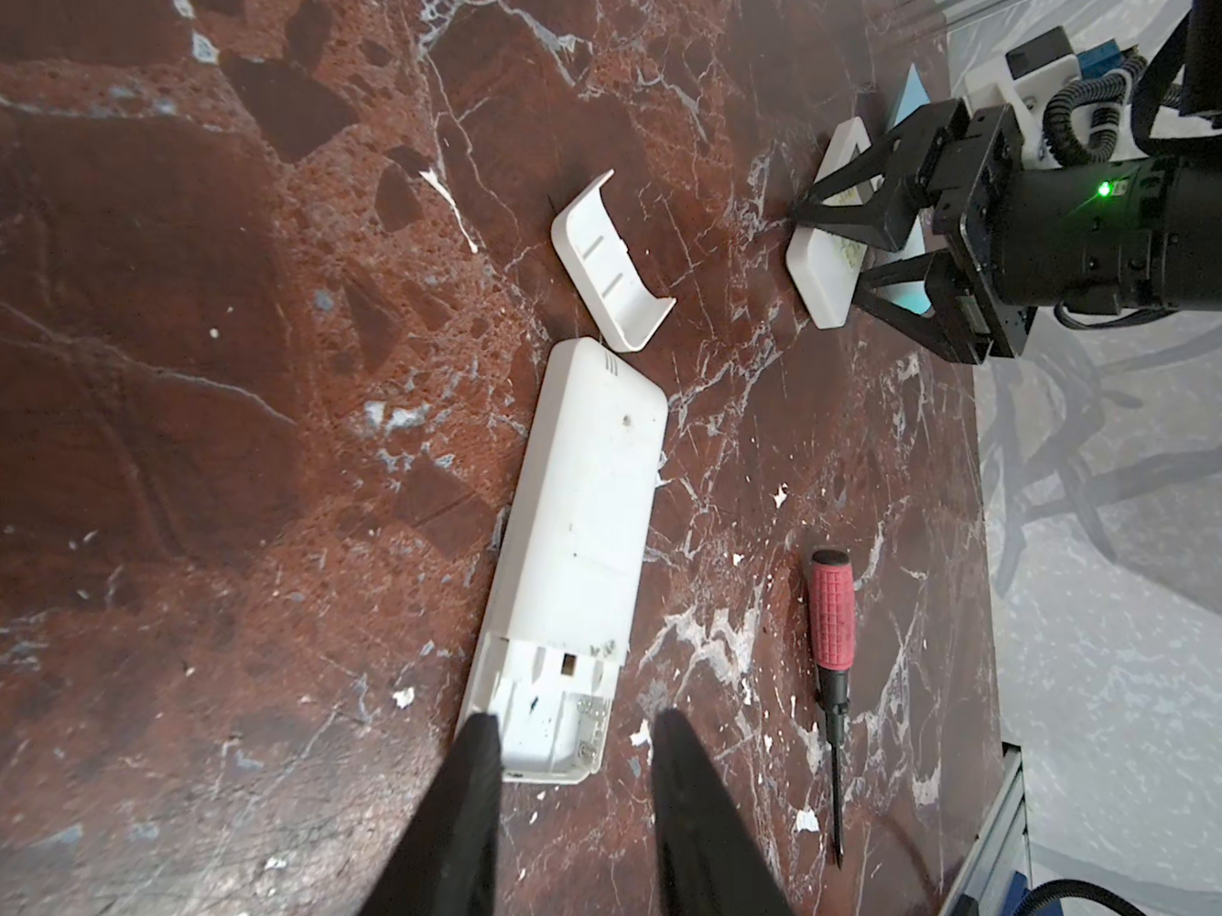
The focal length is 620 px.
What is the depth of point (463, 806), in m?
0.07
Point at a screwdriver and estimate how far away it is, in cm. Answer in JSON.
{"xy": [834, 583], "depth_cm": 31.9}
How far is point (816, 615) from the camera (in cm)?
32.6
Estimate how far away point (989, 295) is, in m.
0.28
